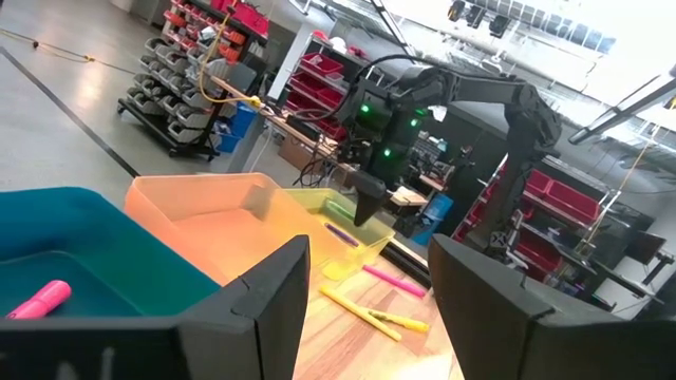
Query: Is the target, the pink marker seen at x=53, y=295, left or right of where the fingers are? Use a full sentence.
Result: For alignment with the pink marker seen at x=53, y=295, the direction of travel is left.
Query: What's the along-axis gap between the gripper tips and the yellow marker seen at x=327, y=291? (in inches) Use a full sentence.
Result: In the pointing direction, the distance still to close between the jaws and the yellow marker seen at x=327, y=291 is 12.9in.
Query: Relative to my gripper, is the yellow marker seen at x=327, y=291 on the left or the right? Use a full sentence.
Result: Compared with the jaws, the yellow marker seen at x=327, y=291 is off to the left.
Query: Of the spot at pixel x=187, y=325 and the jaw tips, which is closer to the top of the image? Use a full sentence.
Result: The jaw tips are nearer the top of the image than the spot at pixel x=187, y=325.
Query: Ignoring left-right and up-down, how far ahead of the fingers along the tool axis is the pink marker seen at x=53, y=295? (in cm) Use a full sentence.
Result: To be level with the pink marker seen at x=53, y=295, the gripper must still advance 11.8cm.
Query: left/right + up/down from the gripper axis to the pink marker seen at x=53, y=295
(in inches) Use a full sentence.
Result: The in-plane displacement from the gripper axis to the pink marker seen at x=53, y=295 amounts to 9.0in to the left and 4.1in down.
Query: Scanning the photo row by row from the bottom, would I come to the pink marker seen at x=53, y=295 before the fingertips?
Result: Yes.
